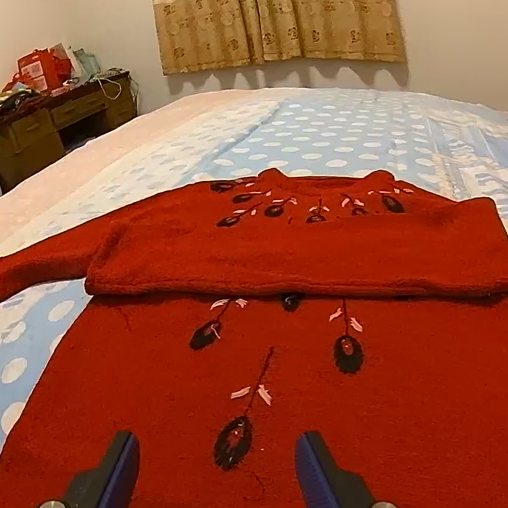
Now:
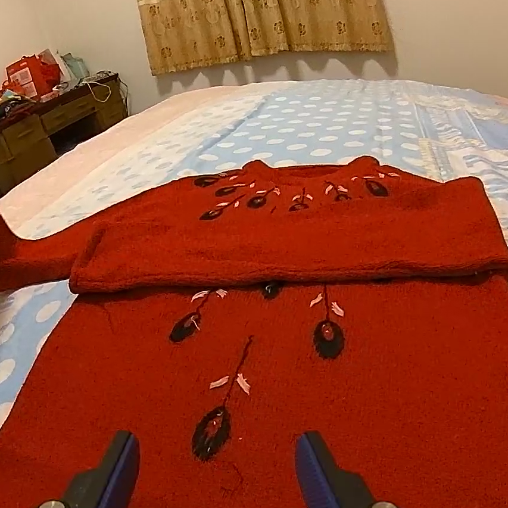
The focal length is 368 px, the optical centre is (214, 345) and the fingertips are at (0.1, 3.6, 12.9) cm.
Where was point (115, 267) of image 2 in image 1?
[132, 269]
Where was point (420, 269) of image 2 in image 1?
[438, 288]
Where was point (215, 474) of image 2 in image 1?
[237, 483]
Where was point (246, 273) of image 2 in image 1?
[265, 283]
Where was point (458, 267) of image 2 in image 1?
[474, 288]
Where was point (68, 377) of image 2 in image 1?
[83, 380]
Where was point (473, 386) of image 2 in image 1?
[485, 405]
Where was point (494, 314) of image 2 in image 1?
[505, 336]
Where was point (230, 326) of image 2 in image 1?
[250, 336]
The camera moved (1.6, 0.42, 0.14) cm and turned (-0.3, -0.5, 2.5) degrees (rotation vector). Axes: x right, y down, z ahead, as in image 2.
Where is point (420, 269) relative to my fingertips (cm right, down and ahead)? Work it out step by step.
Match in image 1: (438, 288)
Lens distortion: too large to triangulate
Estimated depth ≈ 22.9 cm
Right of the camera ≈ 14.8 cm
Down from the camera ≈ -5.4 cm
Offset = (right, down, depth) − fingertips = (14.8, -5.4, 22.9) − (0.1, 3.6, 12.9) = (14.7, -9.0, 10.0) cm
Would the fingertips close on that exact spot? no
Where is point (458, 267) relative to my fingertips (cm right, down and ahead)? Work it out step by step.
Match in image 1: (474, 288)
Lens distortion: too large to triangulate
Estimated depth ≈ 21.7 cm
Right of the camera ≈ 17.5 cm
Down from the camera ≈ -5.6 cm
Offset = (right, down, depth) − fingertips = (17.5, -5.6, 21.7) − (0.1, 3.6, 12.9) = (17.4, -9.2, 8.8) cm
Would the fingertips close on that exact spot? no
